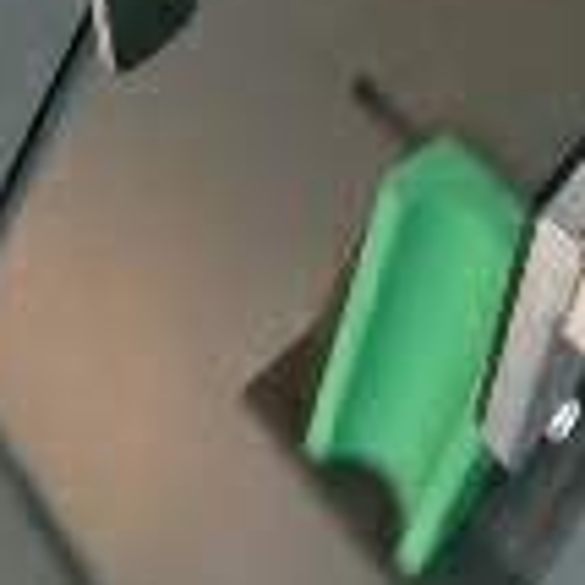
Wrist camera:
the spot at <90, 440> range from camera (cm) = 41.6
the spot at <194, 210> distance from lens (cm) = 39.9
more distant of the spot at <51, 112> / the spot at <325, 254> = spot at <51, 112>
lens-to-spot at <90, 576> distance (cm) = 41.2
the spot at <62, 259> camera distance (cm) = 43.0
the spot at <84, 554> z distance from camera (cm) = 41.4
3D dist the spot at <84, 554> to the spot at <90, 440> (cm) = 4.3
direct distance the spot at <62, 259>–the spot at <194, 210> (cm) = 7.8
